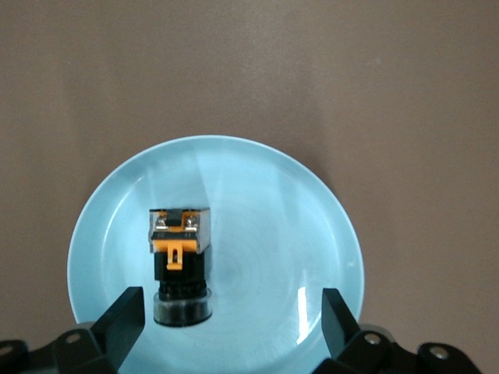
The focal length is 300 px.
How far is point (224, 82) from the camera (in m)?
0.189
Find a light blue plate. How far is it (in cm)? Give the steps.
Position in the image: (284, 243)
Opposite edges: (69, 254), (360, 254)
Span in the image = 360 - 69 = 291 px
Real span: about 18.0 cm
Depth = focal length * real span / span in the image = 300 * 18.0 / 291 = 18.6 cm
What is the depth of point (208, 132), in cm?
19.4
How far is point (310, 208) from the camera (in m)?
0.191
